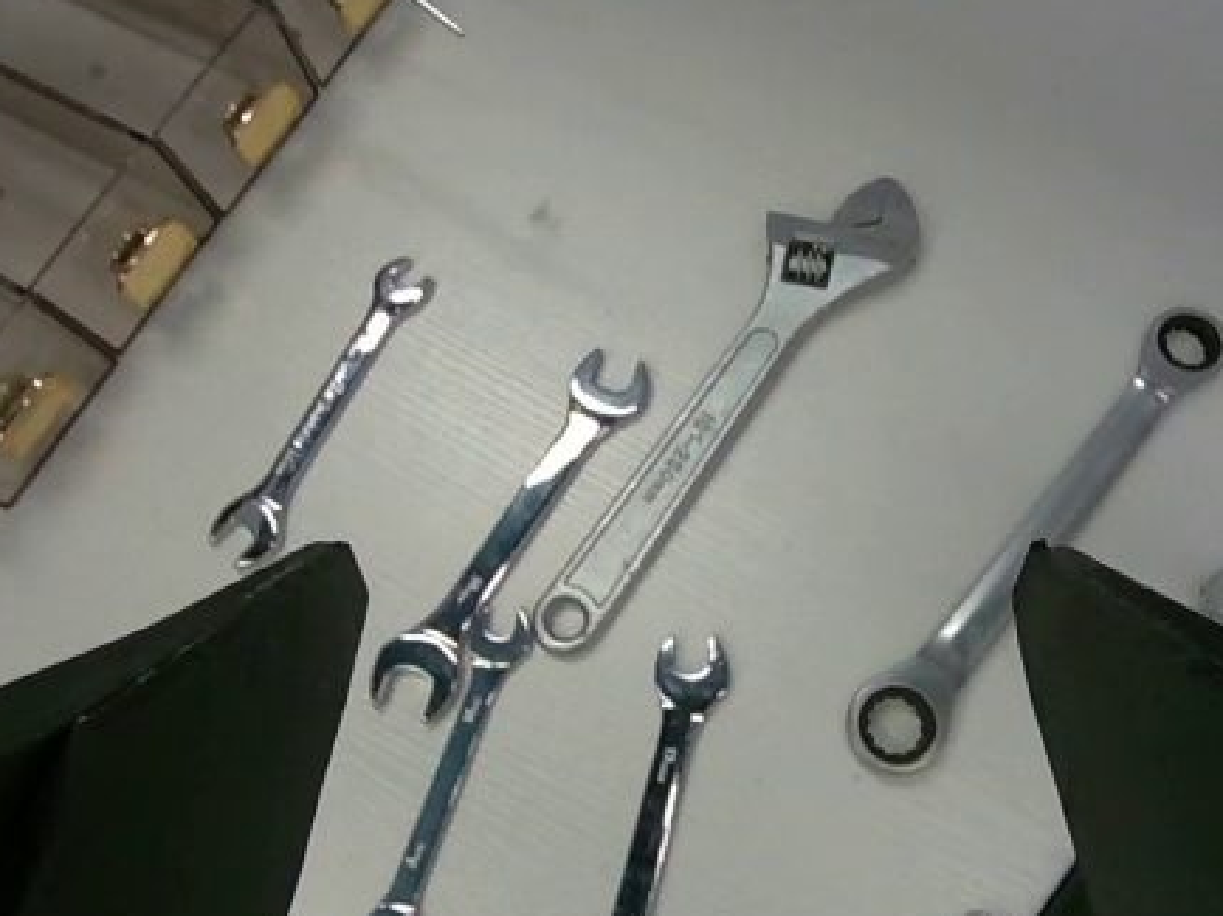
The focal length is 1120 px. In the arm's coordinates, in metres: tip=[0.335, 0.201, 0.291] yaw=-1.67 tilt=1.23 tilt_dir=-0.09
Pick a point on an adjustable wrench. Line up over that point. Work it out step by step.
Adjustable wrench: at (734, 404)
Spot straight below the gripper: (728, 749)
Offset right in the image ≈ 0.005 m
Offset up in the image ≈ 0.136 m
Image right, in the arm's axes = (cos(yaw), sin(yaw)) = (cos(-1.67), sin(-1.67)) = (-0.099, -0.995)
Image up, in the arm's axes = (-sin(yaw), cos(yaw)) = (0.995, -0.099)
Move = offset right × image right + offset up × image up = 0.005 × (-0.099, -0.995) + 0.136 × (0.995, -0.099) = (0.135, -0.018) m
Target = tip + move = (0.335, 0.201) + (0.135, -0.018) = (0.470, 0.183) m
Length of the move = √(0.135² + (-0.018)²) = 0.136 m
Lined up before the move (within 0.02 m)? 0.136 ≥ 0.02, so no
